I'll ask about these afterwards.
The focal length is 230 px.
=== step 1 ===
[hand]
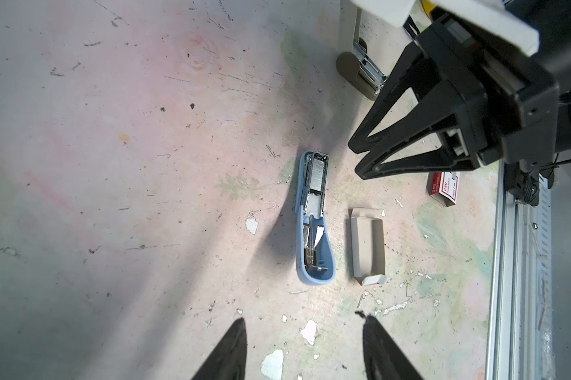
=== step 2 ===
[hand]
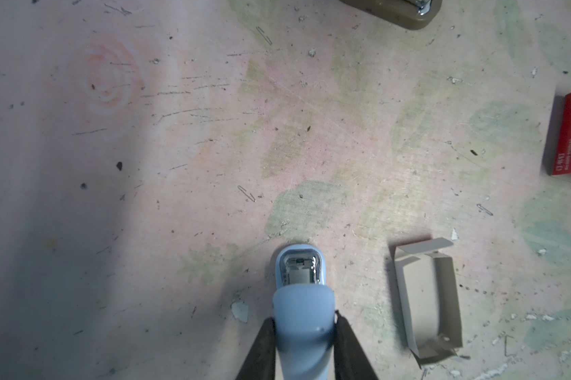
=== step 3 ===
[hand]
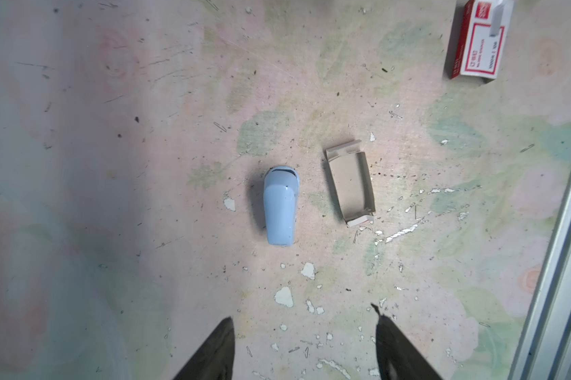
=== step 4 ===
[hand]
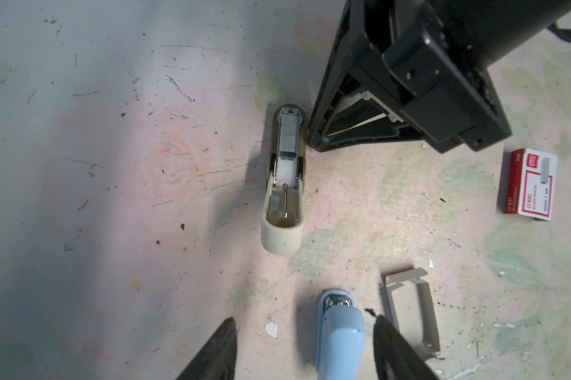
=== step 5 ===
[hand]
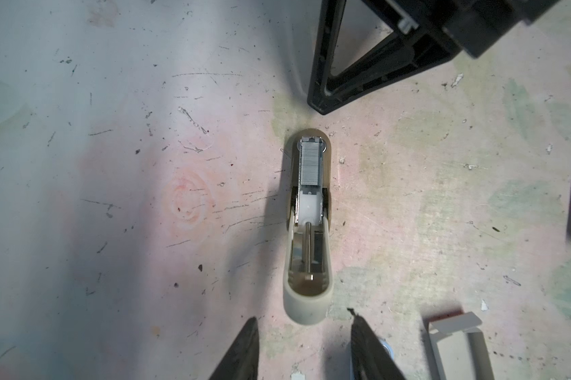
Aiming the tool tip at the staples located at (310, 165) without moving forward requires 6 mm to the right and 36 mm up.
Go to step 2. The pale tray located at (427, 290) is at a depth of 142 mm.
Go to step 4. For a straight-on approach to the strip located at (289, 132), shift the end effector 8 mm to the left and 53 mm up.
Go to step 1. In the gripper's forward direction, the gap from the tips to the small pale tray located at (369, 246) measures 116 mm.
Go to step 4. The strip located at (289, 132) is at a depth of 160 mm.
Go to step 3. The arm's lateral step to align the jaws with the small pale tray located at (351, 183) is 45 mm to the right.
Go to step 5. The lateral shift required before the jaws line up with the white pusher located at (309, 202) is 5 mm to the right.
